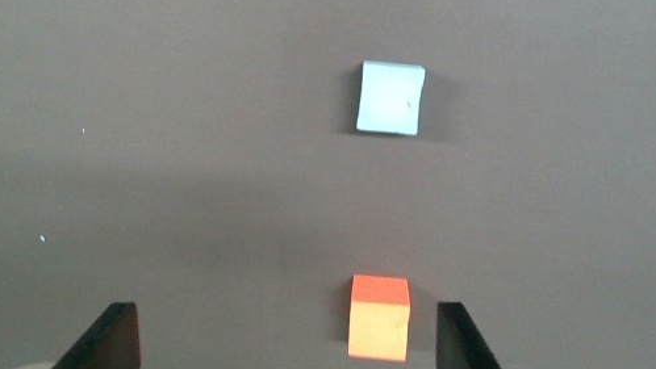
Would the gripper, opening to 9 cm, be wide enough for the orange block at pixel (x=379, y=318)? yes
Looking at the gripper camera image, is the blue block at pixel (x=392, y=99) narrower than 3.9 cm? no
In the image, does the orange block at pixel (x=379, y=318) appear up or down from the blue block at pixel (x=392, y=99)? down
